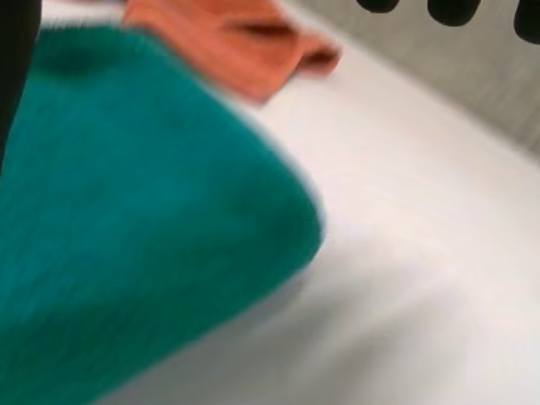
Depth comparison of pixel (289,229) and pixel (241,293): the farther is pixel (289,229).
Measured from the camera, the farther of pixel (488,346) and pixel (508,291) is pixel (508,291).
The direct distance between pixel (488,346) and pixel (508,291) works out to 5.2 cm.
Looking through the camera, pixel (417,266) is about 28.8 cm away.
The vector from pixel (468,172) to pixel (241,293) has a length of 24.1 cm.
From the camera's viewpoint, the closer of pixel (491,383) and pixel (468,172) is pixel (491,383).
